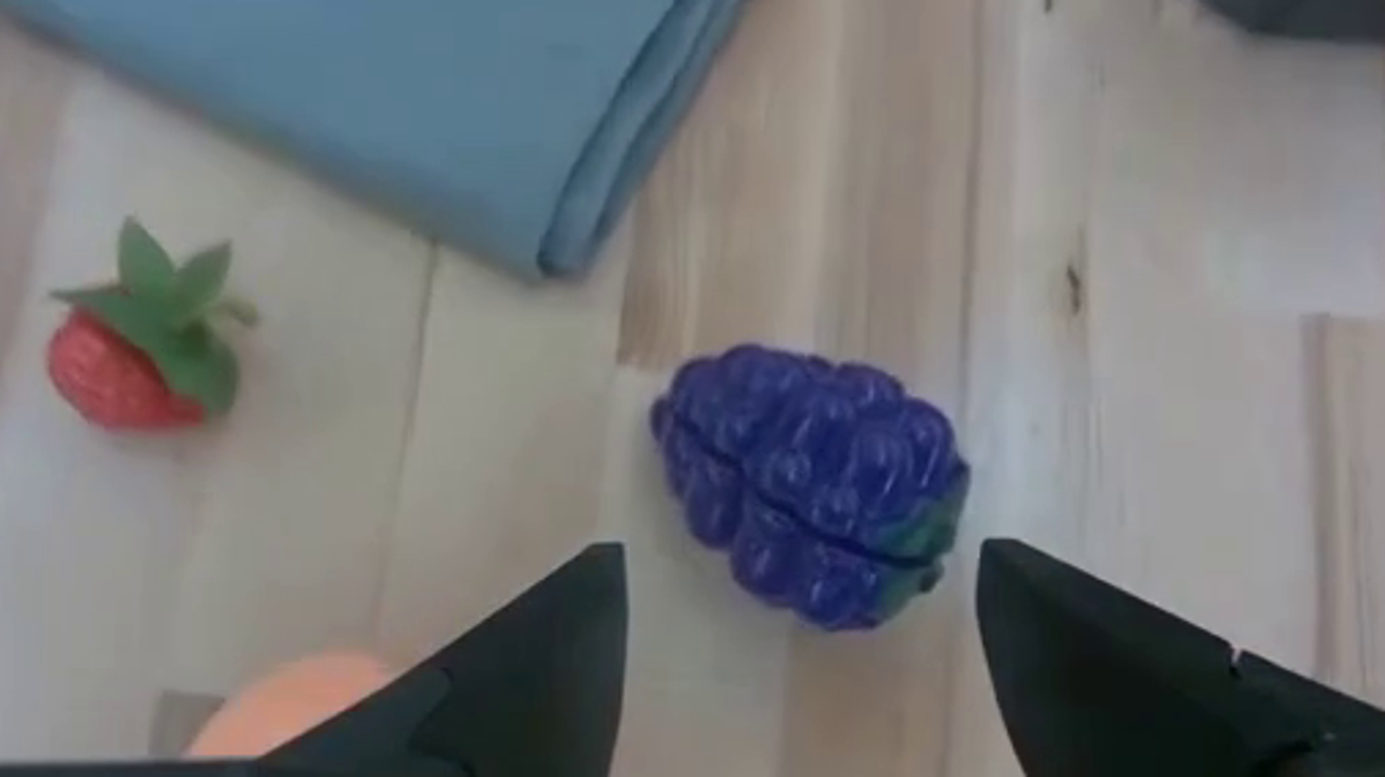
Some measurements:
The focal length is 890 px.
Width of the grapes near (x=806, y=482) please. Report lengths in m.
0.063 m
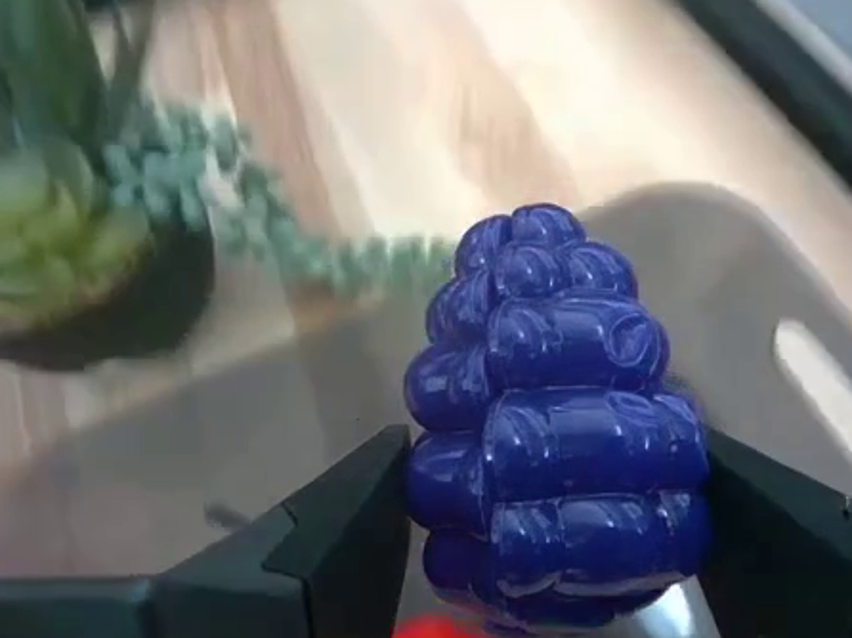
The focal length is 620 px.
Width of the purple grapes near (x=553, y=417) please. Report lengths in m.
0.041 m
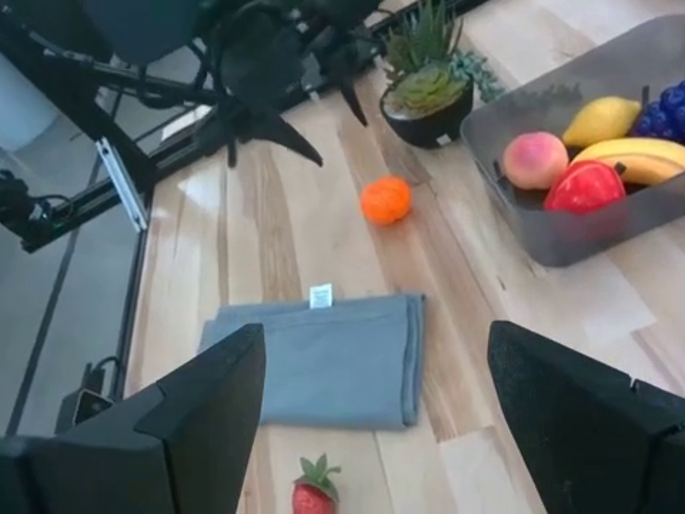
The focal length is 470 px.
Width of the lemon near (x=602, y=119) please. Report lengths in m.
0.037 m
